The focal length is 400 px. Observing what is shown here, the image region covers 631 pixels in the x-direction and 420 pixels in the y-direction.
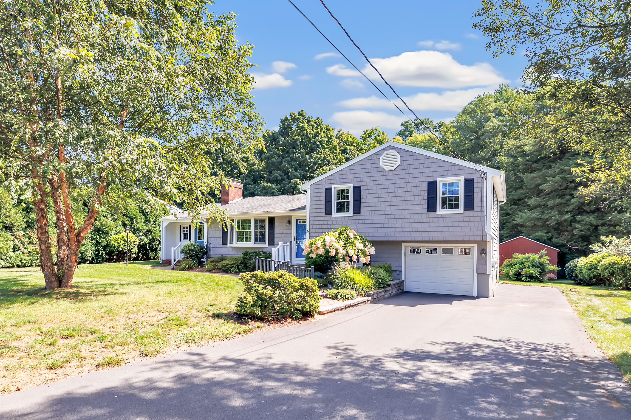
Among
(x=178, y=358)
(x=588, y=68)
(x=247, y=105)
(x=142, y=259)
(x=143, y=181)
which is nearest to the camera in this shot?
(x=178, y=358)

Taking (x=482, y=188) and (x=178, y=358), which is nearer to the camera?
(x=178, y=358)

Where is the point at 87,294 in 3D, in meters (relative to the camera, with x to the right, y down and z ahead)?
(-6.15, 2.29, 10.75)

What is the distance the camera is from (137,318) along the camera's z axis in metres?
8.19

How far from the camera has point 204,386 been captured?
4.82 meters

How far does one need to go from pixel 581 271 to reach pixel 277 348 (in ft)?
60.6

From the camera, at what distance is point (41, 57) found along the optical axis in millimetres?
8461

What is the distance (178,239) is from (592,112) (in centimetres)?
2228

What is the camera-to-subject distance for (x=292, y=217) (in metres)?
19.3

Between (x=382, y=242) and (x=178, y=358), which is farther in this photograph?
(x=382, y=242)

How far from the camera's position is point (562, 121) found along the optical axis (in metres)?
7.99

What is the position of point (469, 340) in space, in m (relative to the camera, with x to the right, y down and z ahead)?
(2.96, 2.52, 7.71)

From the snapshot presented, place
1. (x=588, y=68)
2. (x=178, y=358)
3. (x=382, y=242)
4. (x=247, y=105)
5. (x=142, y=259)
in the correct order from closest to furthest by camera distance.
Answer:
(x=178, y=358) < (x=588, y=68) < (x=247, y=105) < (x=382, y=242) < (x=142, y=259)

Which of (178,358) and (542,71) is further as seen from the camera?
(542,71)

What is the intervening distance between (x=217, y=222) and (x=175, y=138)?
314 centimetres

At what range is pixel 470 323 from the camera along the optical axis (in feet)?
31.1

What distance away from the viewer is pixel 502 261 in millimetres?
25839

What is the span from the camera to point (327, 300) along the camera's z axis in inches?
453

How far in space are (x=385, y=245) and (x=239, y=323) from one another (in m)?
9.16

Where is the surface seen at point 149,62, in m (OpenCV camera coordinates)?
(-4.13, -3.67, 9.96)

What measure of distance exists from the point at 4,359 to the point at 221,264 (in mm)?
13440

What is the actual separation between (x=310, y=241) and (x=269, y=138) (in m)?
25.6

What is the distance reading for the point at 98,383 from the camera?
4.84 m
